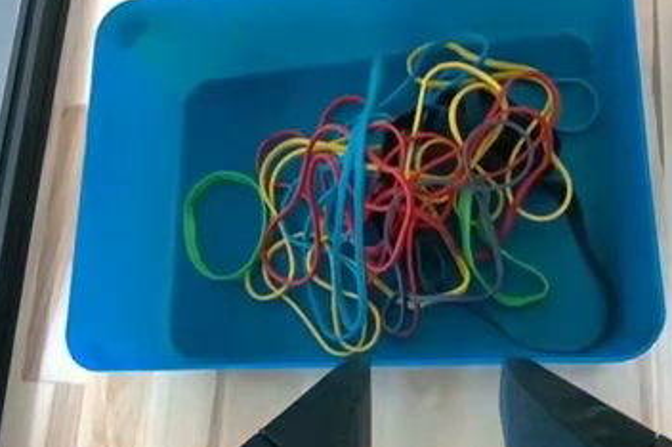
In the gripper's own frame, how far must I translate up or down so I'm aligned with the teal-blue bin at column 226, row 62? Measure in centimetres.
Shift 4.9 centimeters up.
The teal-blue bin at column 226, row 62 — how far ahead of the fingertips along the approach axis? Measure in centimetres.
Close to 28.0 centimeters.
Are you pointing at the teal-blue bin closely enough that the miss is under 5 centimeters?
Nope.
